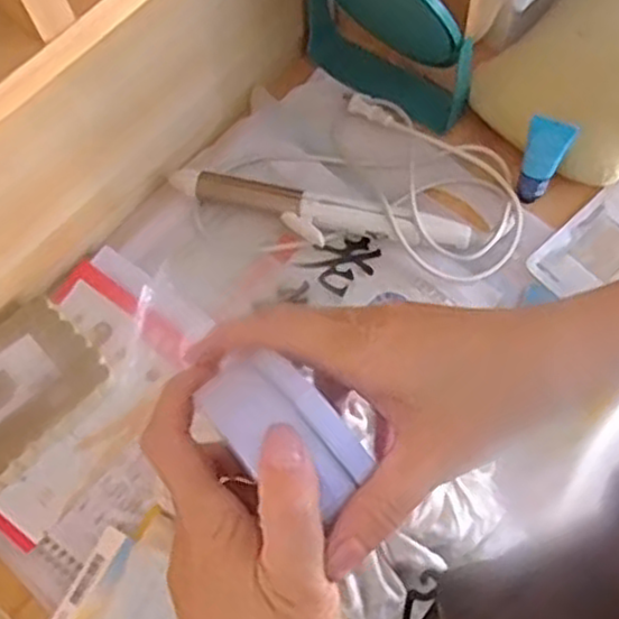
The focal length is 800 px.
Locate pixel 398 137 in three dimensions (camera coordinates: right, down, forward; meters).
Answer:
(0.083, -0.160, 0.736)

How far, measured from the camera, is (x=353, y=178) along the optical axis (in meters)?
0.744

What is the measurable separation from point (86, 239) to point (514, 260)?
37.8 cm

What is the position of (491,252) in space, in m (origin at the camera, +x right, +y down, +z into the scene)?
(0.162, -0.050, 0.699)

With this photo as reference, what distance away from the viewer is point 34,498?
63.9 centimetres

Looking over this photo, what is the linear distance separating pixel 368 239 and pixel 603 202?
0.217 metres

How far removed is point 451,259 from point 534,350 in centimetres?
43.4

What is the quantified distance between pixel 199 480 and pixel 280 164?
0.500m

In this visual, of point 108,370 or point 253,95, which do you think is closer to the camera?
point 108,370

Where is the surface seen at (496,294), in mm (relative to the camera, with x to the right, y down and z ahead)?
(162, -13, 685)

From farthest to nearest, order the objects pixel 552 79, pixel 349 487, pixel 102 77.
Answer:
pixel 552 79 → pixel 102 77 → pixel 349 487

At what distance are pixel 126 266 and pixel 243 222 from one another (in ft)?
0.360

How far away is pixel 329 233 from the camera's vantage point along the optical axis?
0.702 metres

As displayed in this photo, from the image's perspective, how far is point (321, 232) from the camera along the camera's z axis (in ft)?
2.296

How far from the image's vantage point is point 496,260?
0.699 m

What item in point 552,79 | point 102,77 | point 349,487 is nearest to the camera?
point 349,487

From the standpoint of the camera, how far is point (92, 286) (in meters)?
0.708

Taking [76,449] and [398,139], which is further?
[398,139]

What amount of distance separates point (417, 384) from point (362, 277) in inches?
16.77

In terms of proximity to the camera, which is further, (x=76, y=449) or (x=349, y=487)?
(x=76, y=449)

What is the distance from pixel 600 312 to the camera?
27.7 cm

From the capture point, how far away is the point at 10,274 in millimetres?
651

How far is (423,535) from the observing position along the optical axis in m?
0.555
